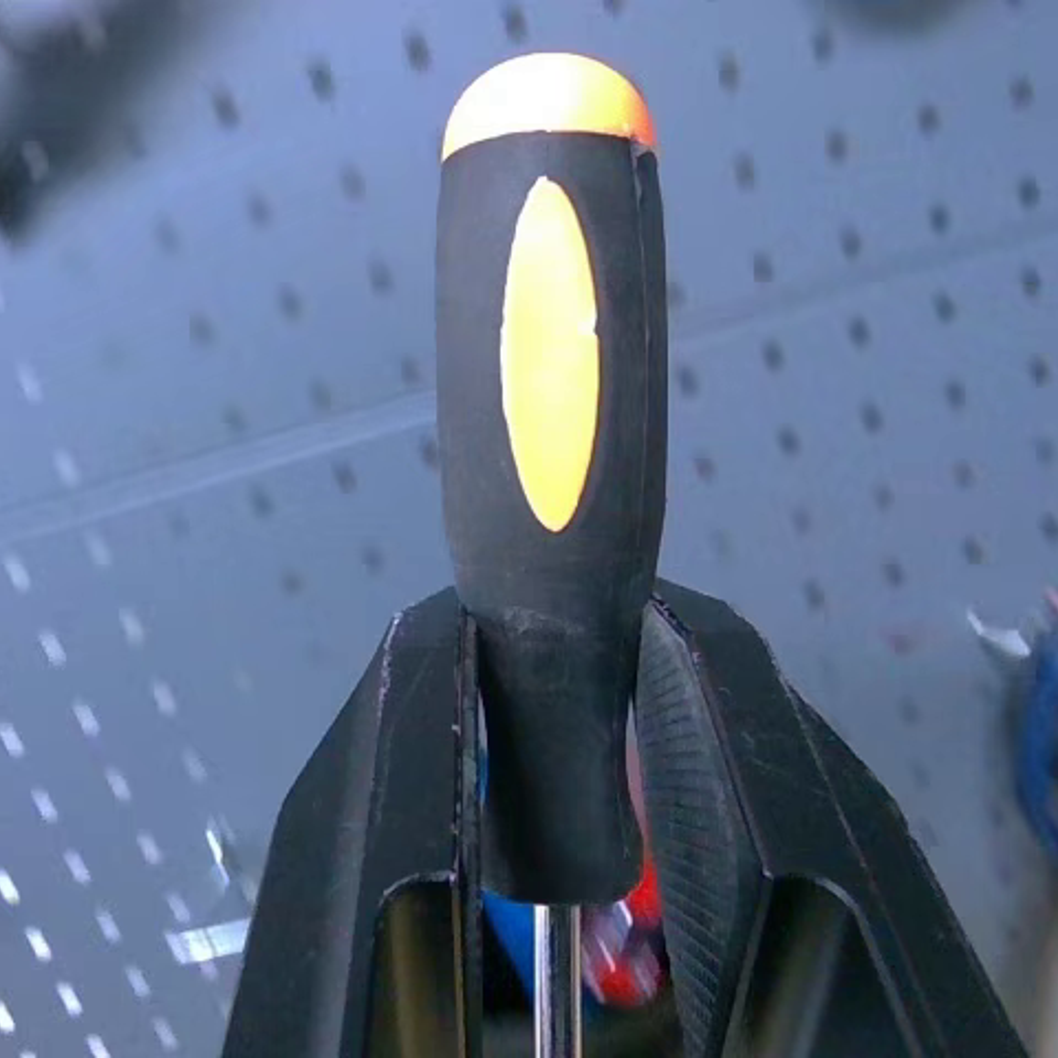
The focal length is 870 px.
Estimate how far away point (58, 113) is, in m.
0.22
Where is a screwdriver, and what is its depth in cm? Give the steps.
Pixel: (552, 307)
Opposite edges: (452, 555), (655, 555)
Apparent size = 655 - 452 = 203 px
Actual size ≈ 2.1 cm
Distance = focal length · actual size / apparent size = 870 · 2.1 / 203 = 9.0 cm
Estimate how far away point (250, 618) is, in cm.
26.8
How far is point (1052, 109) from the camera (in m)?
0.24
